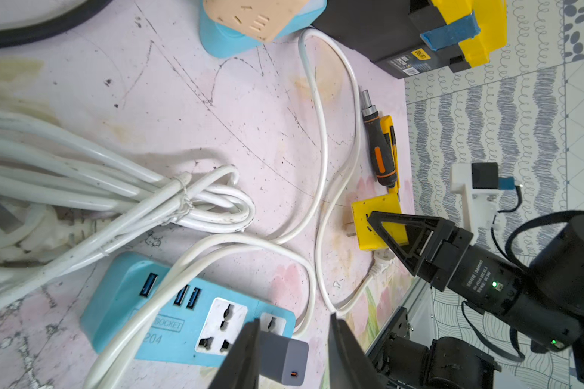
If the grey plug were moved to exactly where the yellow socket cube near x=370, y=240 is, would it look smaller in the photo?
yes
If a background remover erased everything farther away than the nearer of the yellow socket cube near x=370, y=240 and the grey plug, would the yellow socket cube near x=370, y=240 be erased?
yes
